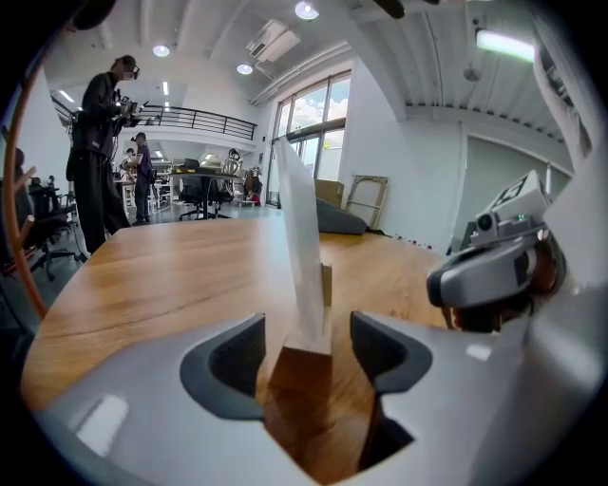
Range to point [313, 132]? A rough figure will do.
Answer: 342 cm
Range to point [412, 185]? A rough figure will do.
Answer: 198 cm
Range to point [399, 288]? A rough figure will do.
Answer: 22 cm
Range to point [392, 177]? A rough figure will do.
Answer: 218 cm
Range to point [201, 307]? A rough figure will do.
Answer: 13 cm
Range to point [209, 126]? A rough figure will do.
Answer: 371 cm
